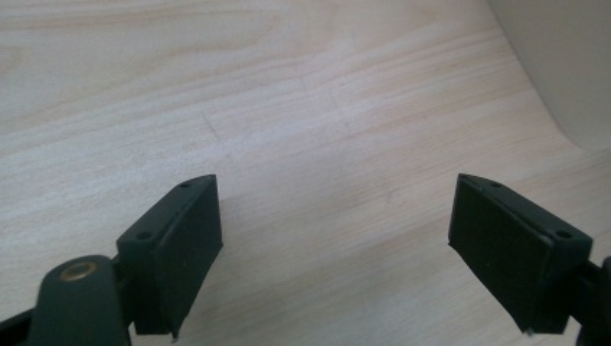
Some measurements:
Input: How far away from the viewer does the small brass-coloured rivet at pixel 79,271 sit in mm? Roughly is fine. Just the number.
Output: 60
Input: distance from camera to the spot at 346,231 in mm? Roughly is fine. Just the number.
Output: 125
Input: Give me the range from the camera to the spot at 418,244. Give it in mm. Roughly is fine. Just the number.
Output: 132
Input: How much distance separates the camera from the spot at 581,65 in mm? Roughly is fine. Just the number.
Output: 146
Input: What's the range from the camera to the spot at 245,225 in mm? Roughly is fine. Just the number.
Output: 115
